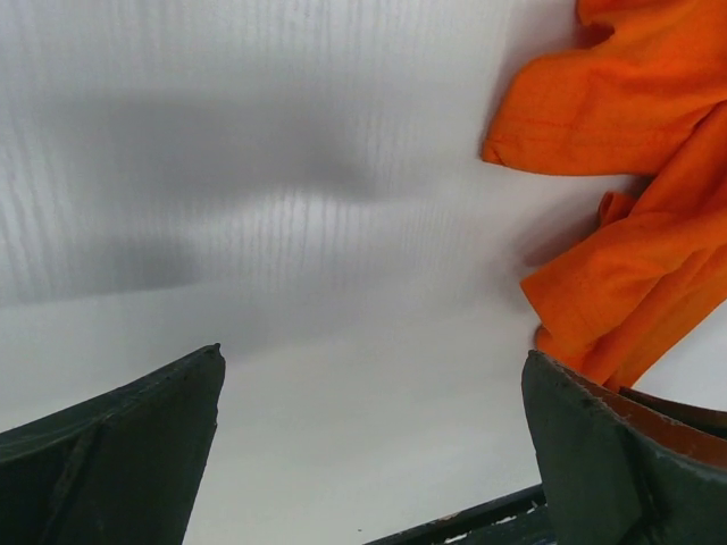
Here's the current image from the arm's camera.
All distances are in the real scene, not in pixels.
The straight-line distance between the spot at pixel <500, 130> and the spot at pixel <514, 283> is 0.08 meters.
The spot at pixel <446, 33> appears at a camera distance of 0.15 meters.
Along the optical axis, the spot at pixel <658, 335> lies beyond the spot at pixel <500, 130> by 0.09 meters.
